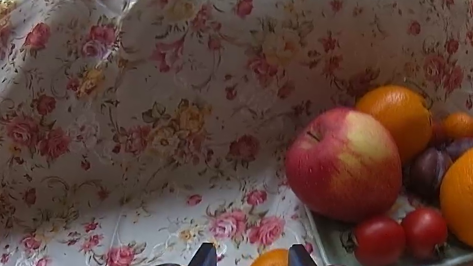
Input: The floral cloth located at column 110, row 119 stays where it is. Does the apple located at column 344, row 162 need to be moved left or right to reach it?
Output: Left
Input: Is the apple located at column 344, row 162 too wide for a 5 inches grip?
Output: No
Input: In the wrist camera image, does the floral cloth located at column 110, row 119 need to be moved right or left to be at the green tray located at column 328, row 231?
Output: Right
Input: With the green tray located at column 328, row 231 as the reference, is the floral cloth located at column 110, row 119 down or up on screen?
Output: Up
